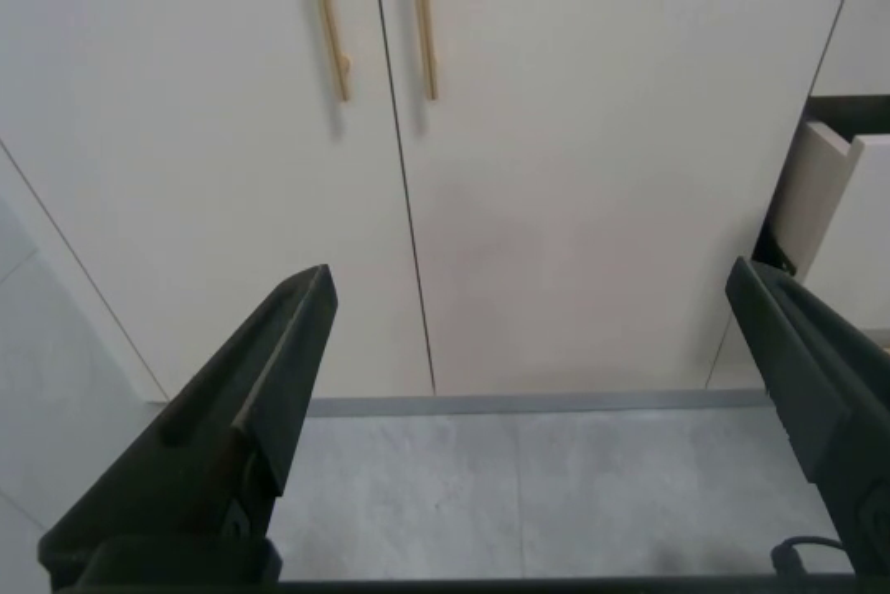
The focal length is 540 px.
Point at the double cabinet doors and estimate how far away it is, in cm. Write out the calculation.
Location: (595, 215)
Edges: (42, 198), (768, 198)
Size in the image = 768 - 42 = 726 px
Physical size ≈ 77.2 cm
Distance from the camera = focal length · physical size / size in the image = 540 · 77.2 / 726 = 57.4 cm
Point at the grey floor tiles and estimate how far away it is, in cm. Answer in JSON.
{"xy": [513, 494], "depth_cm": 76.5}
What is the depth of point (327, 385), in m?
0.753
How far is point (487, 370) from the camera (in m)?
0.739
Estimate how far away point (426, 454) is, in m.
0.816
